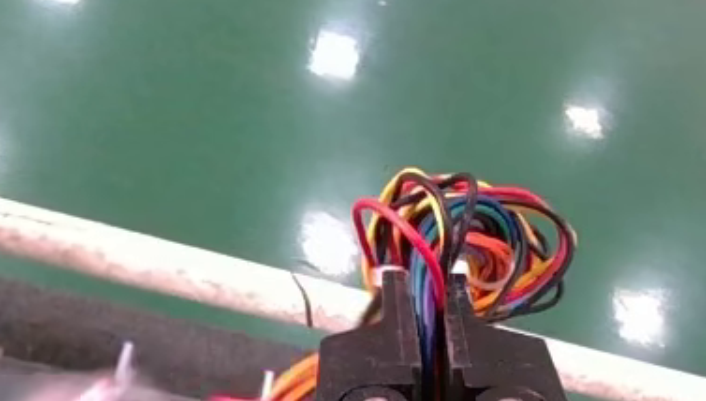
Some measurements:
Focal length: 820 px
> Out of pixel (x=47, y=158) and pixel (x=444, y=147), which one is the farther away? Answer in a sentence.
Between pixel (x=47, y=158) and pixel (x=444, y=147), the one lying at greater depth is pixel (x=444, y=147).
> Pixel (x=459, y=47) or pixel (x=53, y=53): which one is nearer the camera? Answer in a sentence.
For pixel (x=459, y=47) versus pixel (x=53, y=53), closer to the camera is pixel (x=53, y=53).
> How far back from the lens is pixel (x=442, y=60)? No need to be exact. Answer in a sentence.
Pixel (x=442, y=60) appears at a camera distance of 235 centimetres.
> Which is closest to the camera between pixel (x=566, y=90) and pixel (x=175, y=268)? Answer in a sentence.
Comparing pixel (x=566, y=90) and pixel (x=175, y=268), the smaller distance from the camera belongs to pixel (x=175, y=268).
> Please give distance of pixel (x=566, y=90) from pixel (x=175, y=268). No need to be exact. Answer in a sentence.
A string stretched from pixel (x=566, y=90) to pixel (x=175, y=268) would measure 219 centimetres.
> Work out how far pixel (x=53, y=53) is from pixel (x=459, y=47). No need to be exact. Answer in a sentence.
The segment joining pixel (x=53, y=53) and pixel (x=459, y=47) has a length of 113 centimetres.
